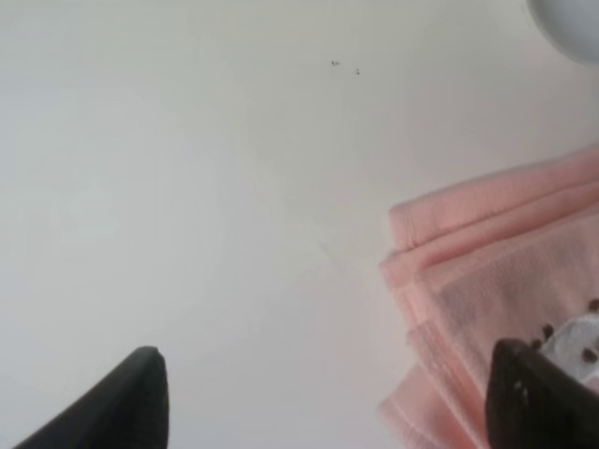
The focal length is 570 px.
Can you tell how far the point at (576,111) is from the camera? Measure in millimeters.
Maybe 197 millimeters.
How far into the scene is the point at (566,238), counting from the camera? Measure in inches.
Depth: 8.3 inches.
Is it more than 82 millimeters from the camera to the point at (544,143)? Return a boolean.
True
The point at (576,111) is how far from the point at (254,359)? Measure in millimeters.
Best guess: 151 millimeters.
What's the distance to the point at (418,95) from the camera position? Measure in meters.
The point at (418,95) sits about 0.201 meters away.
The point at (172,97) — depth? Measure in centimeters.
The camera is 21.0 centimeters from the point at (172,97).
